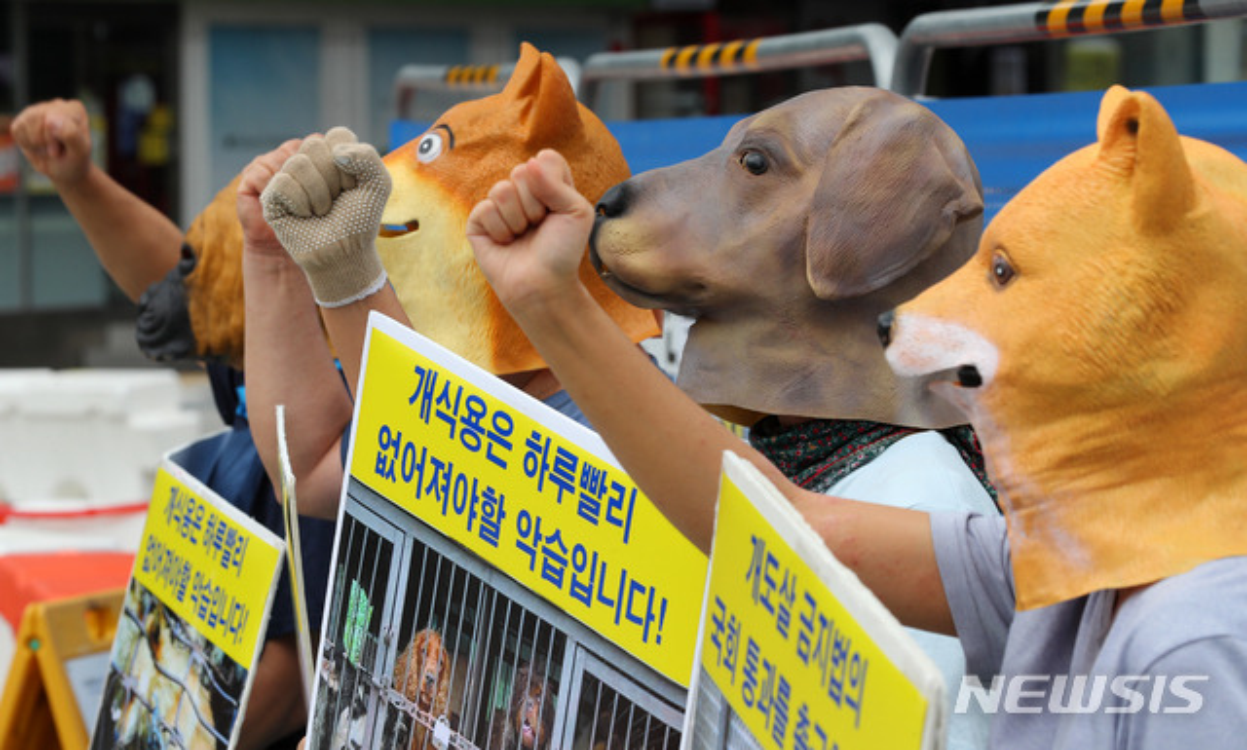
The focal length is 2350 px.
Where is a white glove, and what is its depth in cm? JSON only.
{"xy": [332, 215], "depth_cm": 204.3}
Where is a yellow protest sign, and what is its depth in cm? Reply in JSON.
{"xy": [525, 497], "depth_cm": 181.3}
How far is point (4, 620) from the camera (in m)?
2.977
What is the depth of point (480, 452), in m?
1.854
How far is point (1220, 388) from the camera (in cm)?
147.9
